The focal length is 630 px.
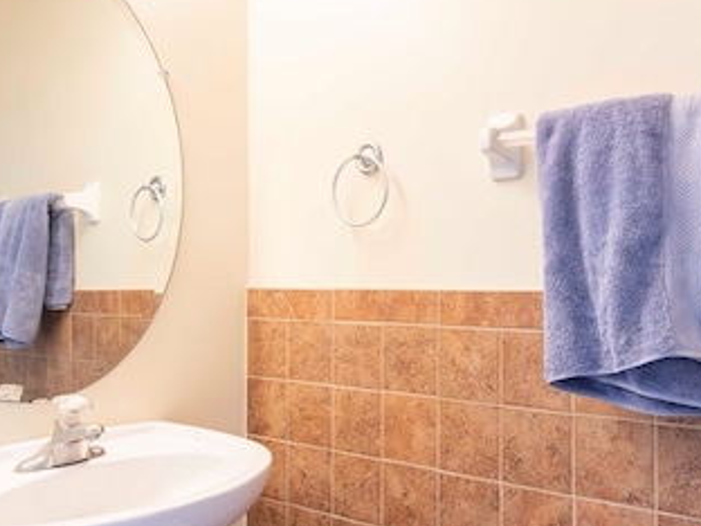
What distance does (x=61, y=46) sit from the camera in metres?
1.40

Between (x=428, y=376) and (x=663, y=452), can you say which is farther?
(x=428, y=376)

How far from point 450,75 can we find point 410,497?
860 mm

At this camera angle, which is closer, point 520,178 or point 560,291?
point 560,291

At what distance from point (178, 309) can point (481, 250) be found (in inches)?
28.9

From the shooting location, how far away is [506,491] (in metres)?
1.11

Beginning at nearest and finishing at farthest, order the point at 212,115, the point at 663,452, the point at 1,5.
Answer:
the point at 663,452, the point at 1,5, the point at 212,115

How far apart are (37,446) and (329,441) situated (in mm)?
564

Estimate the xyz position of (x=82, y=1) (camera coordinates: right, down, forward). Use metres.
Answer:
(-0.53, -0.53, 1.42)

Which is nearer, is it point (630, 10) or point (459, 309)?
point (630, 10)

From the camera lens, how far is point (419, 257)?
1283 millimetres

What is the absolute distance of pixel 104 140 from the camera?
56.5 inches

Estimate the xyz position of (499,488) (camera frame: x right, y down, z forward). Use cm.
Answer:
(28, 42, 112)

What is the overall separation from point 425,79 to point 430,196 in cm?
24

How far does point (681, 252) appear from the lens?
0.85m

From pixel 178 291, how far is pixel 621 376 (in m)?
1.02

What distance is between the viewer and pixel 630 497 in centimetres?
96

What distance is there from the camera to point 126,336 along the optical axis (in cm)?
143

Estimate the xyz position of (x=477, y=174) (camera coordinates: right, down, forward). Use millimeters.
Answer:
(251, -168, 1197)

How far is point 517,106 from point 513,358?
47cm

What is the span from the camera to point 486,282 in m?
1.17

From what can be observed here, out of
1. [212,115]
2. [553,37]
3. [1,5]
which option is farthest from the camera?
[212,115]

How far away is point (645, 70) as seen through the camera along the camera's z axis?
39.4 inches
